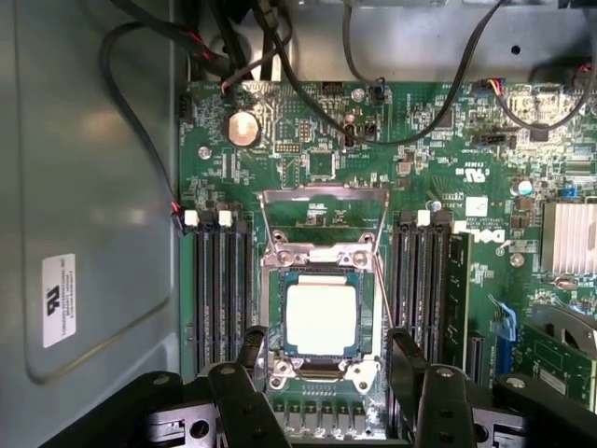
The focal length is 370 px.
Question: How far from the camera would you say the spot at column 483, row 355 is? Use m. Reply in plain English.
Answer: The spot at column 483, row 355 has a depth from the camera of 0.23 m.

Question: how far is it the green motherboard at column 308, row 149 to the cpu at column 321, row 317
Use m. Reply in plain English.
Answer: A string stretched from the green motherboard at column 308, row 149 to the cpu at column 321, row 317 would measure 0.10 m.

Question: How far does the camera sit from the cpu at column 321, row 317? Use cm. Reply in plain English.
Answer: Seen from the camera, the cpu at column 321, row 317 lies at a depth of 22 cm.

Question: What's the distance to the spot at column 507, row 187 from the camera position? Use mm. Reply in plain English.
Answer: The spot at column 507, row 187 appears at a camera distance of 223 mm.

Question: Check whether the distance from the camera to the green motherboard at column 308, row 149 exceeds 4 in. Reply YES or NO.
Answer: YES

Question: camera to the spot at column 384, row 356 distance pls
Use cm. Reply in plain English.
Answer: From the viewpoint of this photo, the spot at column 384, row 356 is 23 cm away.

